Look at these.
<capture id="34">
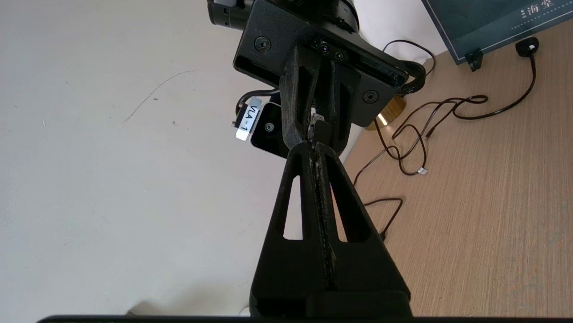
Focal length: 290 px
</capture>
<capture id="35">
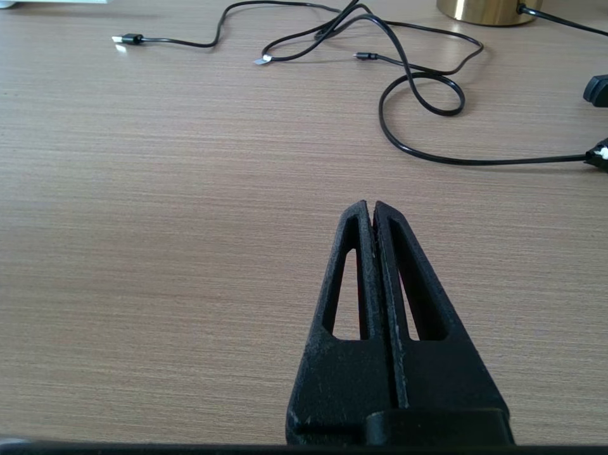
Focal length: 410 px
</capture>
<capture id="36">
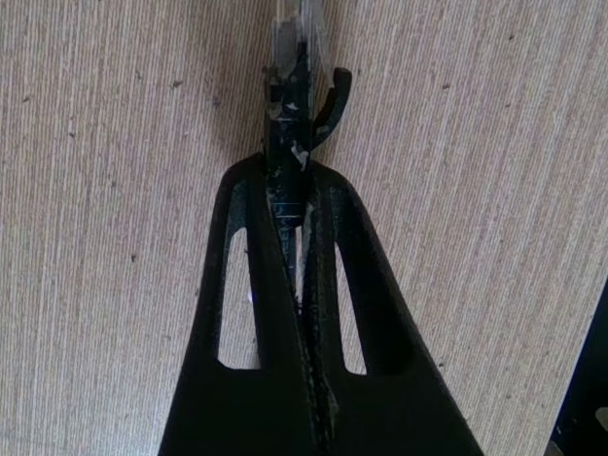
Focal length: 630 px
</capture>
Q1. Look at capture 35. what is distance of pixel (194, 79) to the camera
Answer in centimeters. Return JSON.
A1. {"answer_cm": 40}

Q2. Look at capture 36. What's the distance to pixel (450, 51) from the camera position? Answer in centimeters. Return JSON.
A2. {"answer_cm": 13}

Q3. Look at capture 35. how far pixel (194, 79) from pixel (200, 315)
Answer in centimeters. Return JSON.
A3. {"answer_cm": 26}

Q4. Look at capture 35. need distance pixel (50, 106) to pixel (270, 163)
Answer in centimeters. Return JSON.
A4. {"answer_cm": 22}

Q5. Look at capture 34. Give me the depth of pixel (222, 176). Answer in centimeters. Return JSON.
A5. {"answer_cm": 51}

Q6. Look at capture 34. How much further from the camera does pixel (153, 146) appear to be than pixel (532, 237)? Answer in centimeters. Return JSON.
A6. {"answer_cm": 15}

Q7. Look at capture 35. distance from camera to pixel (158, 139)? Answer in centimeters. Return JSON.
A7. {"answer_cm": 34}

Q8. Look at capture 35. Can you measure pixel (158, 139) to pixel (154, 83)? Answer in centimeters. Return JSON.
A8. {"answer_cm": 9}

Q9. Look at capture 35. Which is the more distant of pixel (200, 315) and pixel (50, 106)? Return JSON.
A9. {"answer": "pixel (50, 106)"}

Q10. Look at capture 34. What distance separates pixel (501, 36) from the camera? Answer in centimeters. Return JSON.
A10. {"answer_cm": 57}

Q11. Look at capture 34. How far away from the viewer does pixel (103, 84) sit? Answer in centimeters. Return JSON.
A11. {"answer_cm": 43}

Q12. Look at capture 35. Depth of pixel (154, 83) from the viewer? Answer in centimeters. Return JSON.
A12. {"answer_cm": 40}

